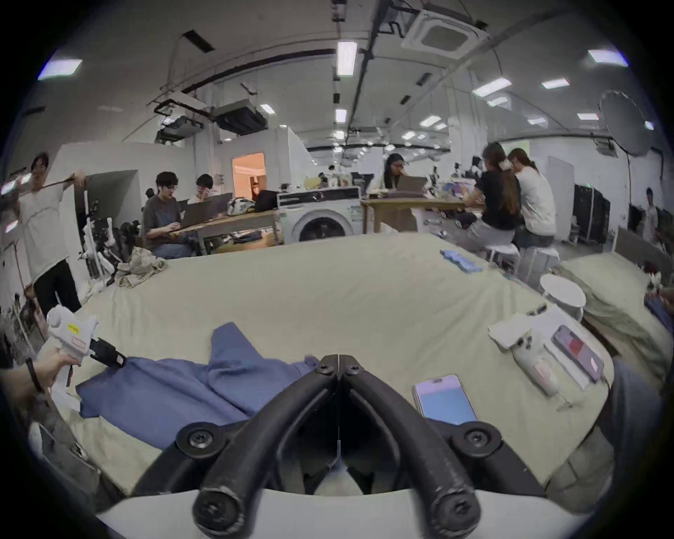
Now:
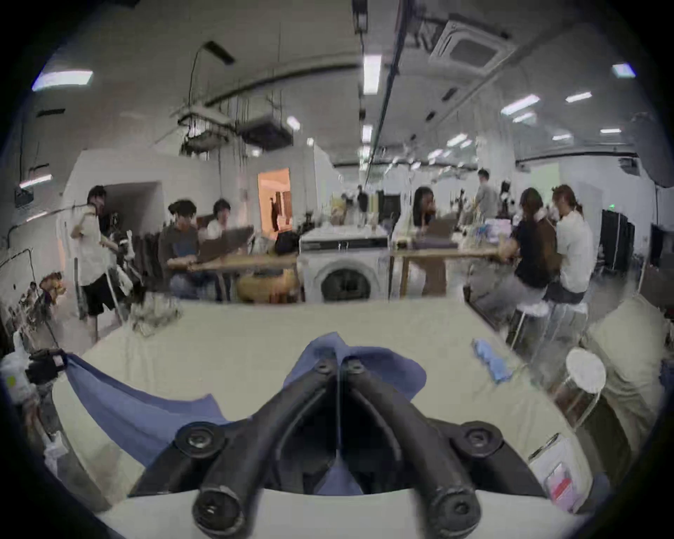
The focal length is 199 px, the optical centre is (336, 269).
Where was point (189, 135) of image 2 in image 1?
[165, 122]
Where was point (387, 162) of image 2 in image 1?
[361, 145]
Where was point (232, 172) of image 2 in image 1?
[207, 158]
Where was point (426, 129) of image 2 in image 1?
[400, 113]
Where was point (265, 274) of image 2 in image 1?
[245, 240]
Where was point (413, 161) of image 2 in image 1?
[387, 144]
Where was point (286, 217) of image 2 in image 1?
hidden
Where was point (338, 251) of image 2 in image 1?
[313, 203]
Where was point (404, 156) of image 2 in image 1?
[378, 139]
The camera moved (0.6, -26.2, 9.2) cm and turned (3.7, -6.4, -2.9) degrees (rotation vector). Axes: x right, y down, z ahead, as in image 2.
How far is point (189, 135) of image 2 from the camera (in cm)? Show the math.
Same point in image 1: (165, 122)
Lens distortion: too large to triangulate
Estimated depth ~ 359.3 cm
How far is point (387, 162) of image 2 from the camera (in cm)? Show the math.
Same point in image 1: (361, 145)
Lens distortion: too large to triangulate
Estimated depth ~ 725.7 cm
